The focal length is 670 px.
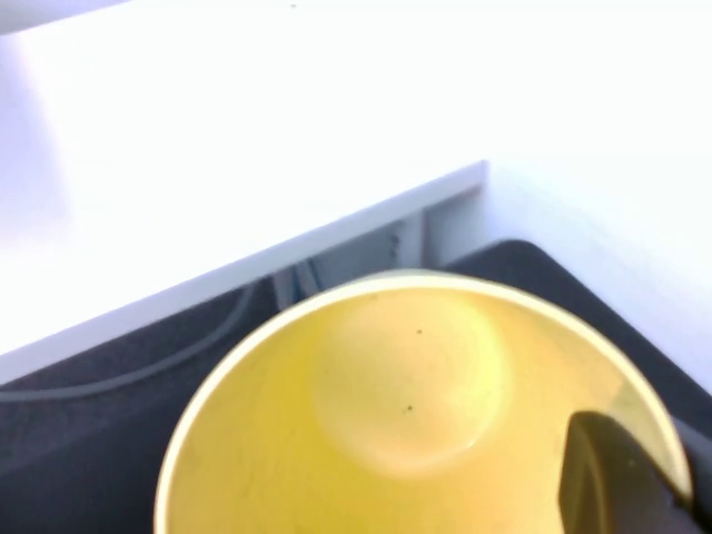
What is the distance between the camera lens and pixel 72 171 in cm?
66.3

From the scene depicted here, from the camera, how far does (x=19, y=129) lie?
2.346ft

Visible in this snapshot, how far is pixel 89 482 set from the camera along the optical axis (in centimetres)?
52.2

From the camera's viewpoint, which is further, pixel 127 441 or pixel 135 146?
pixel 135 146

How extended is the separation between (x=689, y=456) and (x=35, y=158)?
27.62 inches

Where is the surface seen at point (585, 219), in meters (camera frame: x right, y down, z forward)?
(0.194, -0.045, 0.552)

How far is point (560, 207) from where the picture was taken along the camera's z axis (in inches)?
22.49

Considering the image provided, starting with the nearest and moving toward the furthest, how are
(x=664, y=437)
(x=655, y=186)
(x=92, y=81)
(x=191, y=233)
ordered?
1. (x=664, y=437)
2. (x=655, y=186)
3. (x=191, y=233)
4. (x=92, y=81)

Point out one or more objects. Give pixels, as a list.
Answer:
- cup (389, 412)

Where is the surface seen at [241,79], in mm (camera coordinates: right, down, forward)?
(-118, -219, 754)

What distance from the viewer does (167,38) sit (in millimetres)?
799

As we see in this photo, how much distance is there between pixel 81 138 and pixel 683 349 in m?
0.592

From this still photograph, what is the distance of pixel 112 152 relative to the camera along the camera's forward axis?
679 mm

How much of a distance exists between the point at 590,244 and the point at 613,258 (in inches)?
0.95

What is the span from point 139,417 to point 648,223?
425 millimetres

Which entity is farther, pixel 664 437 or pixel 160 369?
pixel 160 369

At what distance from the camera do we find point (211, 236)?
0.590 metres

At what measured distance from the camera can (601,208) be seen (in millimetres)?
533
